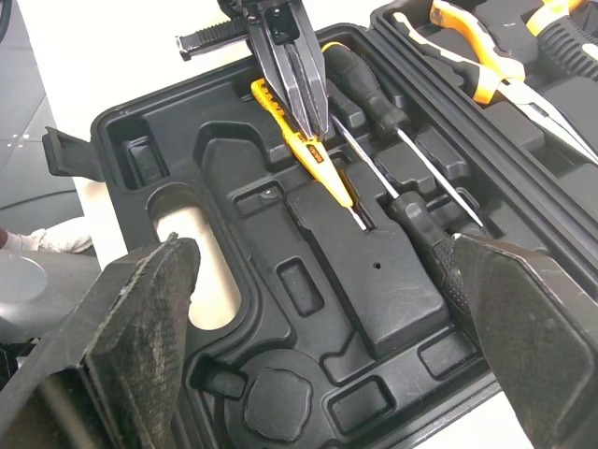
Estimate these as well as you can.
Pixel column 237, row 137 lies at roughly 225 mm from the camera.
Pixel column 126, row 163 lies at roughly 214 mm from the camera.
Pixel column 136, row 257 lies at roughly 76 mm from the camera.
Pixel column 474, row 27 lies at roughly 235 mm from the camera.
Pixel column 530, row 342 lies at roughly 67 mm from the camera.
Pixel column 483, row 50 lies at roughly 226 mm from the camera.
